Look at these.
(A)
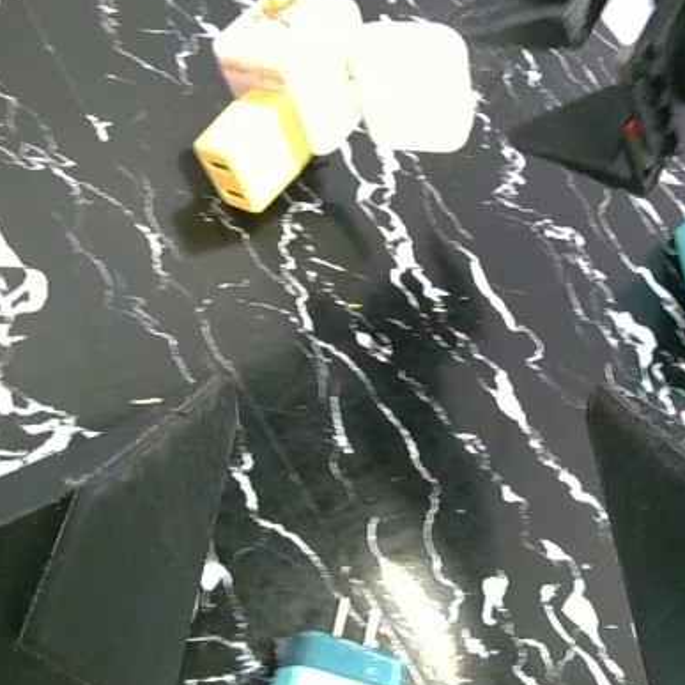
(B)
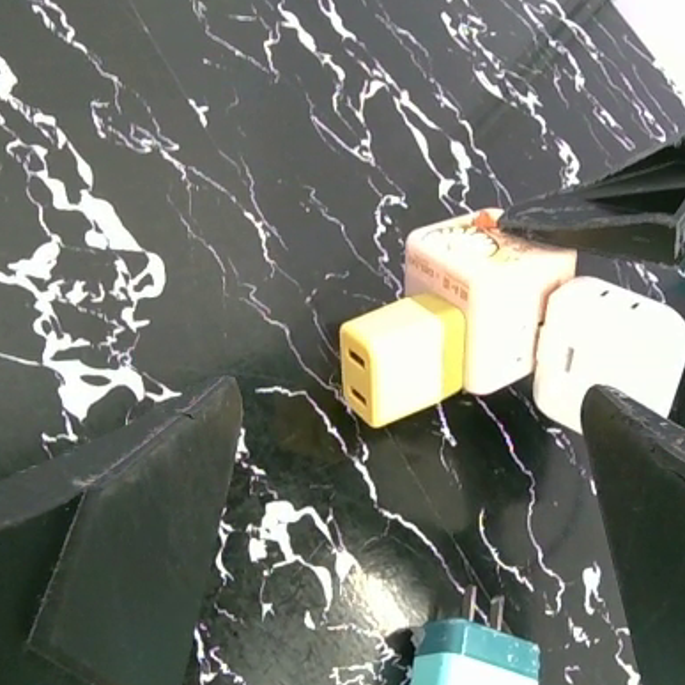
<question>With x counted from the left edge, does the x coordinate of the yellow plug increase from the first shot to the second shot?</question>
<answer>yes</answer>
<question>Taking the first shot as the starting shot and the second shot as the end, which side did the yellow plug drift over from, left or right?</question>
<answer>left</answer>
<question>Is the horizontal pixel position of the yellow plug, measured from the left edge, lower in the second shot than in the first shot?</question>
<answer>no</answer>
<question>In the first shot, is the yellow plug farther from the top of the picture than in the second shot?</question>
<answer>no</answer>
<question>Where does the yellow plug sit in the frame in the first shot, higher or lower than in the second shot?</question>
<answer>higher</answer>
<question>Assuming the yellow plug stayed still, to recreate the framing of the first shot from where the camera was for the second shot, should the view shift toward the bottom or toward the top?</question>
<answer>toward the bottom</answer>
